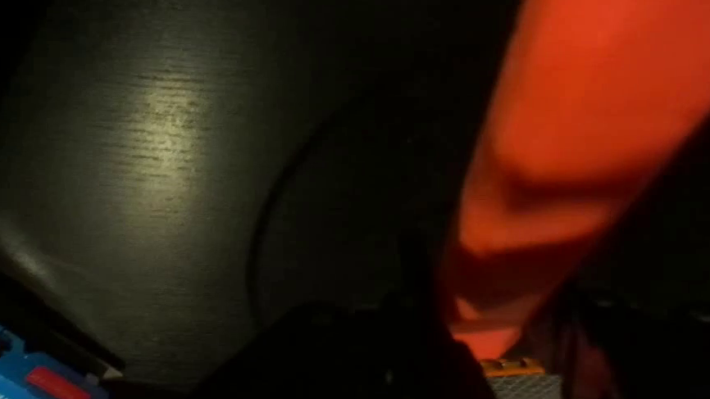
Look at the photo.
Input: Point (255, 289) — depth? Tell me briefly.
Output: Approximately 0.388 meters.
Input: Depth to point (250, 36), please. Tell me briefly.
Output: Depth: 0.259 meters.
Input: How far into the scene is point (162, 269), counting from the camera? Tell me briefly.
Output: Approximately 0.383 meters.
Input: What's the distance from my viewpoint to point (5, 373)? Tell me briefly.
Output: Looks like 0.410 meters.
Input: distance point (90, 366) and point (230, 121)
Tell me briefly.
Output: Roughly 0.269 meters.
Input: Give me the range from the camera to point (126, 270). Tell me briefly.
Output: Close to 0.386 meters.
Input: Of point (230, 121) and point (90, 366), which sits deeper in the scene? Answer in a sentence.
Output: Point (90, 366) is more distant.
